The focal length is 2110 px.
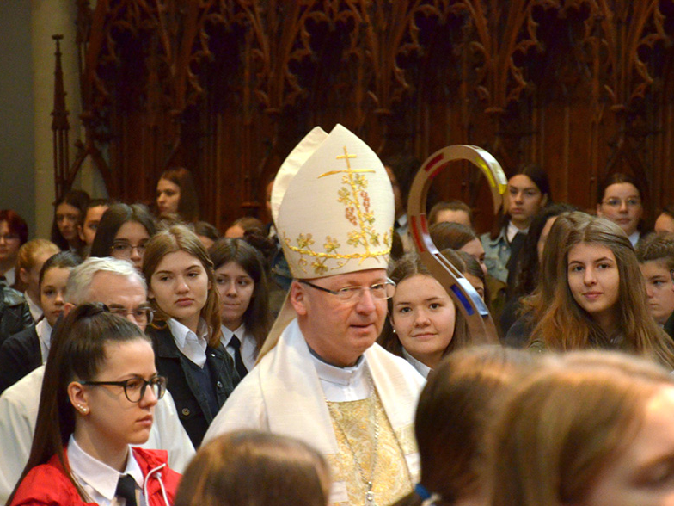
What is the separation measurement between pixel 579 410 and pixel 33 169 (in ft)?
61.9

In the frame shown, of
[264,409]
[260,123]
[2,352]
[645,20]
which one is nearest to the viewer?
[264,409]

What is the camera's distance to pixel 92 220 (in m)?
14.8

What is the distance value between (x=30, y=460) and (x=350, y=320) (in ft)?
3.31

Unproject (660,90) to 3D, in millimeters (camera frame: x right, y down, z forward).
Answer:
(2363, -1183, 15381)

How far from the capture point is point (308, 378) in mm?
6285

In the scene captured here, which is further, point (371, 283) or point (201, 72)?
point (201, 72)

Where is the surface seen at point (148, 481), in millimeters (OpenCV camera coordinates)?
(-558, 675, 6231)

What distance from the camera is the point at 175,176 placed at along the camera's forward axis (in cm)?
1616

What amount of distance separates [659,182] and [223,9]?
4782 mm

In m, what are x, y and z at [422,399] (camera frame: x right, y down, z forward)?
(0.14, 0.25, 3.56)

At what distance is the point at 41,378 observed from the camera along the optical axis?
298 inches

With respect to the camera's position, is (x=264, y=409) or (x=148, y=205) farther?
(x=148, y=205)

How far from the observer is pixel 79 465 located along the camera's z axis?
6024 millimetres

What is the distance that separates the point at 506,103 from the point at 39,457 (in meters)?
10.4

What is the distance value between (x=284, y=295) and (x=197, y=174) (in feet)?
24.4

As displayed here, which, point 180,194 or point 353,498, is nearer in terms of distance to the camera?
point 353,498

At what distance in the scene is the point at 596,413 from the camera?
259 centimetres

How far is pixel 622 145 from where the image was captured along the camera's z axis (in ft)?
49.8

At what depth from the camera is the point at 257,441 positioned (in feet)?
11.5

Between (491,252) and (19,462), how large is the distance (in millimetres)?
7548

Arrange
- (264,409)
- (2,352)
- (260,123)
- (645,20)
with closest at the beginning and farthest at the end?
(264,409) → (2,352) → (645,20) → (260,123)

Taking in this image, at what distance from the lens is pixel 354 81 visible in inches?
716
